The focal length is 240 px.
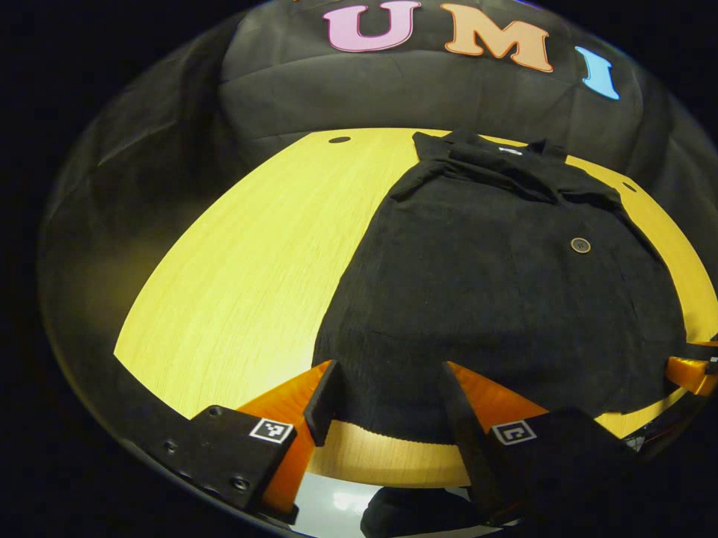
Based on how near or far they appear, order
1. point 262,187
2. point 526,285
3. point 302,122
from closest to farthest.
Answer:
point 526,285 < point 262,187 < point 302,122

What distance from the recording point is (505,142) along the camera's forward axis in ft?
1.519

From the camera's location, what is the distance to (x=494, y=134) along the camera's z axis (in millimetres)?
534

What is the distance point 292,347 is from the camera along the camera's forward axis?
0.154 m

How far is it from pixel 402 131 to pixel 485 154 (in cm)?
35.6

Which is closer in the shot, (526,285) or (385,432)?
(385,432)

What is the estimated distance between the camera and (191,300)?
19.8 cm

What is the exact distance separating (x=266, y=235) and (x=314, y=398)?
21.3 centimetres

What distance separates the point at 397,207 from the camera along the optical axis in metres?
0.242

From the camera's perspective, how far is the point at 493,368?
11.5 cm

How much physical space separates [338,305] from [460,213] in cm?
16.7

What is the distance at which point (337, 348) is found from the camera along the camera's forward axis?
141mm

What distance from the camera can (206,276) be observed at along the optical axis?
21.9 cm

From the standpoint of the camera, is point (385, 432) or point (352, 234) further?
point (352, 234)

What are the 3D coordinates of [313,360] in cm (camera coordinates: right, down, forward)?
(-3.1, 6.6, 14.1)

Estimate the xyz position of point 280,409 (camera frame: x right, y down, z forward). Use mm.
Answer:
(-35, 63, 77)

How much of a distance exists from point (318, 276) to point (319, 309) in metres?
0.037

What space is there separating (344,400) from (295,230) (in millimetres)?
198

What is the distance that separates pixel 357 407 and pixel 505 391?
0.266 feet

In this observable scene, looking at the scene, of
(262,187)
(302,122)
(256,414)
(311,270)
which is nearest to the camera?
(256,414)

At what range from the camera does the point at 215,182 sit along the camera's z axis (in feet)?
2.167

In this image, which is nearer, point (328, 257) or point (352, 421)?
point (352, 421)

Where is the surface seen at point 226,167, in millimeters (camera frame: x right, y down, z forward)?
(-509, -424, 709)
